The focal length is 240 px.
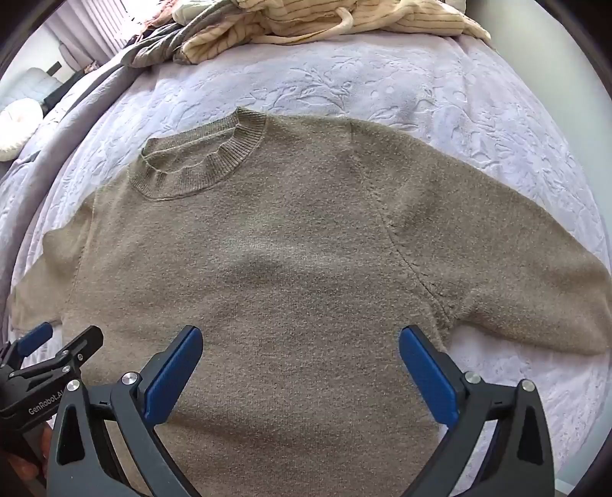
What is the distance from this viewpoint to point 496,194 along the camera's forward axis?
15.9cm

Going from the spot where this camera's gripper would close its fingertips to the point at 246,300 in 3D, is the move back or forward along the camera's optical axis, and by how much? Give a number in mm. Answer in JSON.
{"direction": "forward", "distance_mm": 32}

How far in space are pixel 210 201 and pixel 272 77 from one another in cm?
17.8

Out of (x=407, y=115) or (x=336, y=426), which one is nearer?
(x=336, y=426)

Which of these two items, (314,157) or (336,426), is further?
(314,157)

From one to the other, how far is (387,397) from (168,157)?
12.01 inches

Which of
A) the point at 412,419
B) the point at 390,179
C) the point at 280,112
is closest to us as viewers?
the point at 412,419

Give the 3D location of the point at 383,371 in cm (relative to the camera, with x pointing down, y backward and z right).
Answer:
(7.7, -14.4, 5.8)

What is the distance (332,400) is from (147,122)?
1.343 feet

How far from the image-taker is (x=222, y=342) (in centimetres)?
15.1

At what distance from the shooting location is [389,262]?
0.513ft

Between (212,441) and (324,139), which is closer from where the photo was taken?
(212,441)

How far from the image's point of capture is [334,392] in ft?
0.472

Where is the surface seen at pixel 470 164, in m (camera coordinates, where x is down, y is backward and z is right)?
(-0.093, -0.170, 0.166)

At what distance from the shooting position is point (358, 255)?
0.526ft

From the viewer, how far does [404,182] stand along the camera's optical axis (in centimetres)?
16.9

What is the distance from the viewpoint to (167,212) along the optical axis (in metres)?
0.191

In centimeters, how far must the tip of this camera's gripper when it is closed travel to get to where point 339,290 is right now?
4.2

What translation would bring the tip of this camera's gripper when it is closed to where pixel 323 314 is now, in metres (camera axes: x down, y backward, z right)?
(0.001, -0.028, 0.015)

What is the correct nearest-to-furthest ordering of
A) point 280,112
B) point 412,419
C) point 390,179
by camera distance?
point 412,419, point 390,179, point 280,112

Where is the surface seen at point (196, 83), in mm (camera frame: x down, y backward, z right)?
(-255, -242, -149)

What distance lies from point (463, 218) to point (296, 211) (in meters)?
0.141

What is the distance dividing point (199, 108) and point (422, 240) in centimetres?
28.4

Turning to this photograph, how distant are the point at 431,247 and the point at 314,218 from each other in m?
0.091

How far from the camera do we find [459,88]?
7.50 inches

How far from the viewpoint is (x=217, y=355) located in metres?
0.149

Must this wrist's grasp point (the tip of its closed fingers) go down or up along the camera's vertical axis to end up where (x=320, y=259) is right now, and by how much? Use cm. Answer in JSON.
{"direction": "up", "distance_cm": 3.7}
